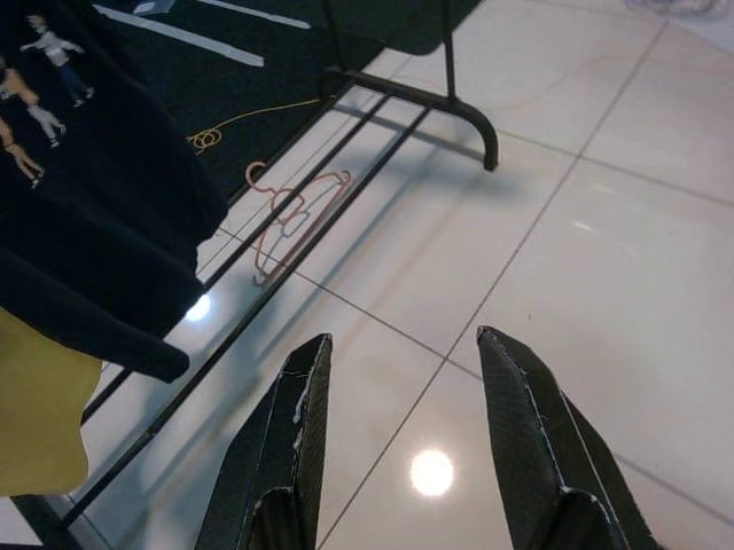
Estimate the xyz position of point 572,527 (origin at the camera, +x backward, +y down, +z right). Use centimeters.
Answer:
(-6.9, 3.8, 3.0)

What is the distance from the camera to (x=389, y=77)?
1.205 metres

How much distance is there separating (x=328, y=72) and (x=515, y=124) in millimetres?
435

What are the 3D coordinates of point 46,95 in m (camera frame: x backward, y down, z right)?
(-0.395, -0.153, -0.278)

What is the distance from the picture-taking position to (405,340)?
0.786 metres

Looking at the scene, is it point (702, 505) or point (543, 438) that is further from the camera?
point (702, 505)

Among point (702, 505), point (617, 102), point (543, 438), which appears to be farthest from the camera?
point (617, 102)

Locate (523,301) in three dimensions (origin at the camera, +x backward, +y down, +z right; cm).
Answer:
(-79.4, 4.6, 25.7)

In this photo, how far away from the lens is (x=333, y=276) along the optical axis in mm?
878

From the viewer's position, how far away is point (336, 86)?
43.85 inches

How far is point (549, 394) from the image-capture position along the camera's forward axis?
8.4 cm

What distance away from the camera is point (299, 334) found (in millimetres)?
821

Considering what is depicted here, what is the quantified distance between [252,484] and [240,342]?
808mm

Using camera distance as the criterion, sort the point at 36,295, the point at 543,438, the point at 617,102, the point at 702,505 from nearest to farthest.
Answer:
the point at 543,438 → the point at 36,295 → the point at 702,505 → the point at 617,102

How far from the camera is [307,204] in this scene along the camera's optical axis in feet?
3.275

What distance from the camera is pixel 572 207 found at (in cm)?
87.9

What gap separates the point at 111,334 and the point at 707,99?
1162 millimetres

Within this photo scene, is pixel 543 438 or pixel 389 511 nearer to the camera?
pixel 543 438

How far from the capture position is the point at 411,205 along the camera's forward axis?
94.3 cm

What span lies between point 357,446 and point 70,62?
1.948 ft

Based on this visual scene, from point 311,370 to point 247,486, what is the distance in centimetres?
2.7

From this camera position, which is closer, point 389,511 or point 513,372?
point 513,372
